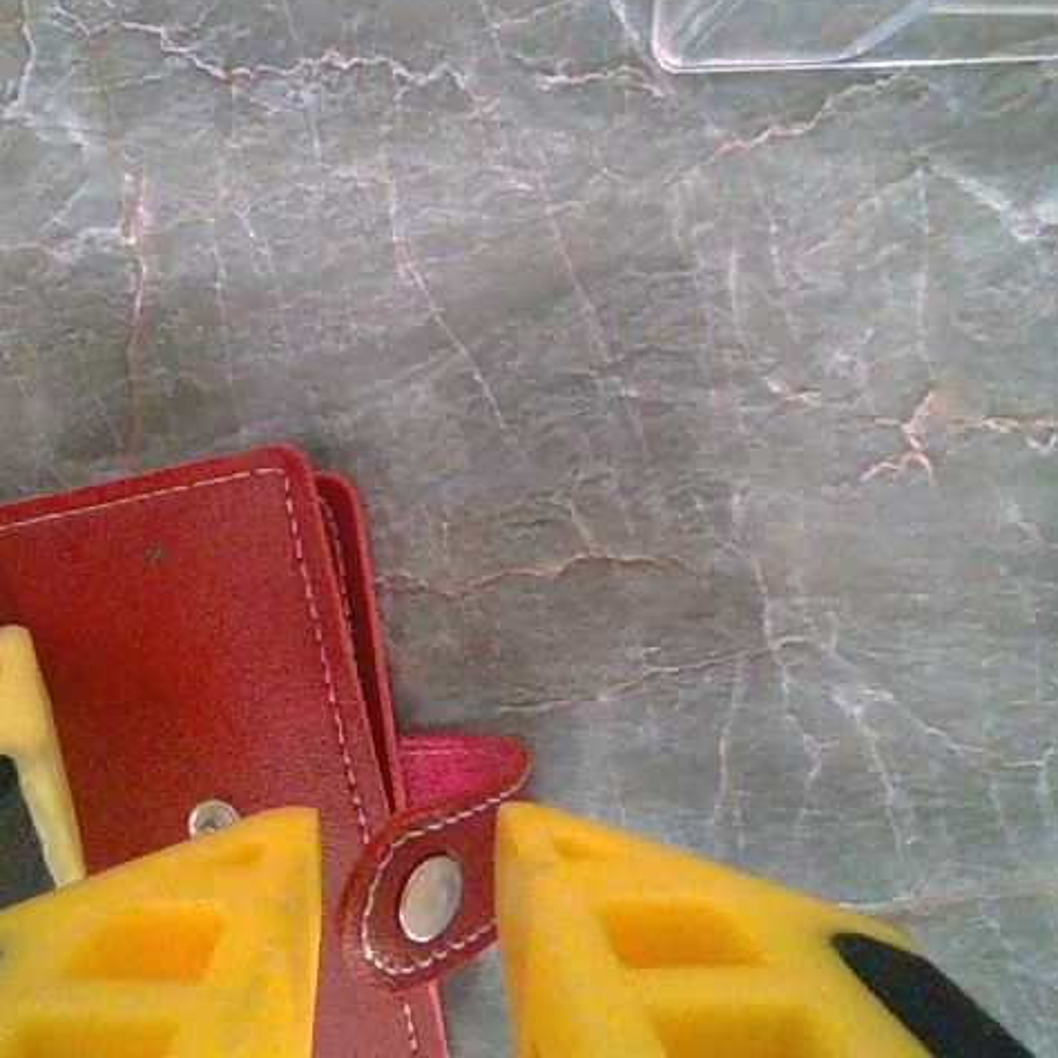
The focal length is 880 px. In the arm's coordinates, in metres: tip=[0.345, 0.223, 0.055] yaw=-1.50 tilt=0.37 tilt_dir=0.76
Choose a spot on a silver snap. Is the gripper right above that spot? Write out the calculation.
Silver snap: at (429, 900)
Going straight down, the gripper lands at: (419, 810)
Error right in the picture ≈ 0.001 m
Error up in the picture ≈ -0.010 m
Picture right, in the arm's axes = (cos(yaw), sin(yaw)) = (cos(-1.50), sin(-1.50)) = (0.071, -0.997)
Picture up, in the arm's axes = (-sin(yaw), cos(yaw)) = (0.997, 0.071)
Move = error right × picture right + error up × picture up = 0.001 × (0.071, -0.997) + (-0.010) × (0.997, 0.071) = (-0.010, -0.002) m
Target = tip + move = (0.345, 0.223) + (-0.010, -0.002) = (0.335, 0.221) m
Length of the move = √((-0.010)² + (-0.002)²) = 0.010 m
Lined up (within 0.02 m)? 0.010 < 0.02, so yes
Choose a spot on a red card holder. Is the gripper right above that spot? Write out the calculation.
Red card holder: at (193, 599)
Going straight down, the gripper lands at: (419, 810)
Error right in the picture ≈ -0.036 m
Error up in the picture ≈ 0.019 m
Picture right, in the arm's axes = (cos(yaw), sin(yaw)) = (cos(-1.50), sin(-1.50)) = (0.071, -0.997)
Picture up, in the arm's axes = (-sin(yaw), cos(yaw)) = (0.997, 0.071)
Move = error right × picture right + error up × picture up = -0.036 × (0.071, -0.997) + 0.019 × (0.997, 0.071) = (0.016, 0.037) m
Target = tip + move = (0.345, 0.223) + (0.016, 0.037) = (0.361, 0.260) m
Length of the move = √(0.016² + 0.037²) = 0.040 m
Lined up (within 0.02 m)? 0.040 ≥ 0.02, so no
